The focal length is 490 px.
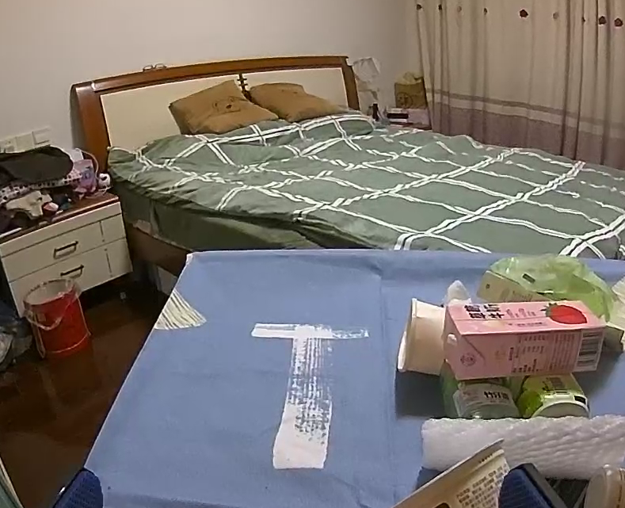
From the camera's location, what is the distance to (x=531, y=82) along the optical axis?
9.811 feet

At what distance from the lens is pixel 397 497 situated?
29.6 cm

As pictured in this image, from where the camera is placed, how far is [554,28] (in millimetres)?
2737

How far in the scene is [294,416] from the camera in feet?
1.243

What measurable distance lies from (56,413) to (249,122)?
65.90 inches

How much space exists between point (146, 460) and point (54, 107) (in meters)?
2.253

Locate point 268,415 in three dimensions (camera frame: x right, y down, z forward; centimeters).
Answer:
(-3.6, 13.1, 38.0)

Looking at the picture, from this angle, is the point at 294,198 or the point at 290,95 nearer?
the point at 294,198

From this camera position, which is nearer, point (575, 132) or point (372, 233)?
point (372, 233)

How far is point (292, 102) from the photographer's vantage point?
2711mm

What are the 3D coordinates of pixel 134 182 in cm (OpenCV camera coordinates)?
(-76.5, -33.0, 201.3)

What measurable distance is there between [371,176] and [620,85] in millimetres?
2051

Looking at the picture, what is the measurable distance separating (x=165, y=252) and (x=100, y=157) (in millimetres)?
723

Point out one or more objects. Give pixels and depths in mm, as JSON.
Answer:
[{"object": "green bag", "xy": [544, 281], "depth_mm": 431}, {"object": "nightstand", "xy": [61, 254], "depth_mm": 1865}, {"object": "paper cup", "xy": [421, 337], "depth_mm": 384}, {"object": "red bucket", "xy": [57, 321], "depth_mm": 1722}, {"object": "pink carton", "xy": [524, 337], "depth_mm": 322}]

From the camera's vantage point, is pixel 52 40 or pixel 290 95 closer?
pixel 52 40

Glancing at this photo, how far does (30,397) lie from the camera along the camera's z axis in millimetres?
1533

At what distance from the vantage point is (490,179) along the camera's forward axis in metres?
1.817

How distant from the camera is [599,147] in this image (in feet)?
9.040
